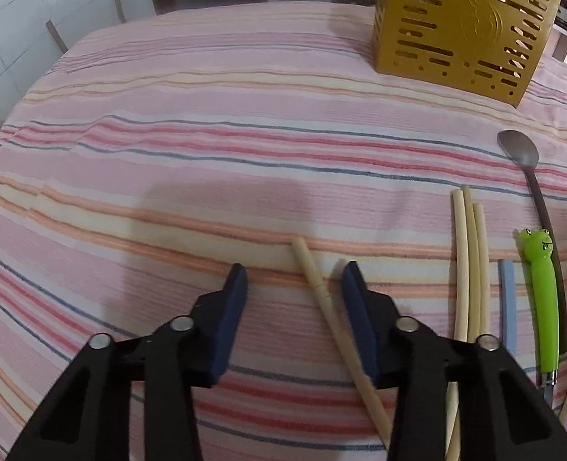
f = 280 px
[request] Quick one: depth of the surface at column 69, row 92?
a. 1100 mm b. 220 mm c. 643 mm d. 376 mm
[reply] b.
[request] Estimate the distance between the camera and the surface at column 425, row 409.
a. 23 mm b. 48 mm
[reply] b.
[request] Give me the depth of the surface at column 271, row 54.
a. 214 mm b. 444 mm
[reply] a.
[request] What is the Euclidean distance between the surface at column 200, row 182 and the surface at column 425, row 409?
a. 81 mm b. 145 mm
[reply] b.
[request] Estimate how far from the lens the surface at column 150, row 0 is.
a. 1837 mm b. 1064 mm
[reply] b.
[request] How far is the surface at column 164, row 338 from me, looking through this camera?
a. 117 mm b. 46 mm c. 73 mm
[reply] c.
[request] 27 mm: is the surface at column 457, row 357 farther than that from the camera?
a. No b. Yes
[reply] b.
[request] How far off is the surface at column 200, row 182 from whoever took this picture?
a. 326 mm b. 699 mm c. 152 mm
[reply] c.
